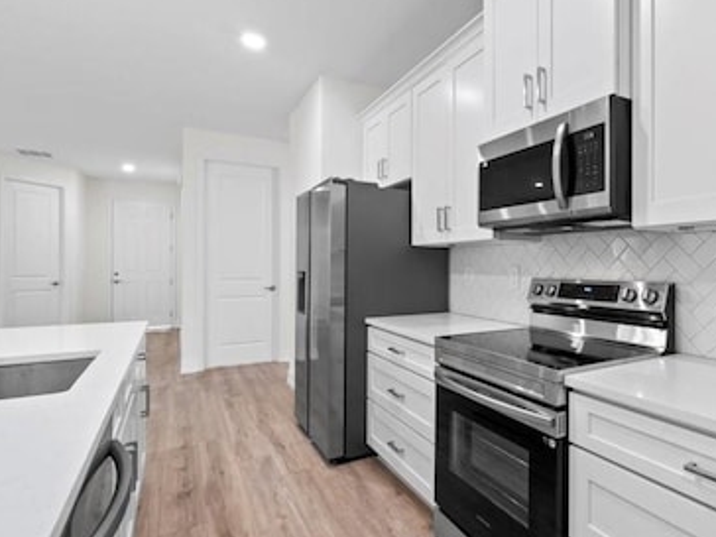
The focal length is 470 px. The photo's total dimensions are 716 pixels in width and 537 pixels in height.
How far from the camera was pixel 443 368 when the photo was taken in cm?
188

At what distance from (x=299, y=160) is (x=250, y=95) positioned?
2.22 feet

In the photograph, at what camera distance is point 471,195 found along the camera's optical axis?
2.28 meters

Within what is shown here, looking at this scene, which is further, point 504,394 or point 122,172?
point 122,172

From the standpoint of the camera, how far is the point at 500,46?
1.87 meters

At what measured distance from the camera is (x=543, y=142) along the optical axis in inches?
63.7

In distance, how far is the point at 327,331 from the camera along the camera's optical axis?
2937 millimetres

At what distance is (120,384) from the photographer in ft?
4.80

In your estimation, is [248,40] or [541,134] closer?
[541,134]

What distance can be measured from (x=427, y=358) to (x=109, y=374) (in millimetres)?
1174

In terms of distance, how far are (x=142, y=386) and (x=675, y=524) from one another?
2.22 meters

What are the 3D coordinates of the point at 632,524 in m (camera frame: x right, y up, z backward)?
(0.71, -0.66, -1.07)

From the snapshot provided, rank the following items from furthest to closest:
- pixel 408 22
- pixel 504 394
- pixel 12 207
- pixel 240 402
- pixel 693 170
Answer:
pixel 12 207, pixel 240 402, pixel 408 22, pixel 504 394, pixel 693 170

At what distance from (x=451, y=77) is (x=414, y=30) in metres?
0.75

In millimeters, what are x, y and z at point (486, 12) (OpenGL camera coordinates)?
(580, 1119, -1946)

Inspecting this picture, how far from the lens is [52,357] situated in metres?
1.95

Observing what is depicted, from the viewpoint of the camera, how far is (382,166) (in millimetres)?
3248

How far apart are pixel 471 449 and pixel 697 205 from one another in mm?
1162

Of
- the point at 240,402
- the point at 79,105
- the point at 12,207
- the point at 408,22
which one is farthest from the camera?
the point at 12,207

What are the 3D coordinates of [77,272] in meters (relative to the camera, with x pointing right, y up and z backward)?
(-4.15, -0.06, -8.45)

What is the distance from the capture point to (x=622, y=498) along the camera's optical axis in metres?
1.09

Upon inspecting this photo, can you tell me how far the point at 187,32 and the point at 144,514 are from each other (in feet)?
9.28
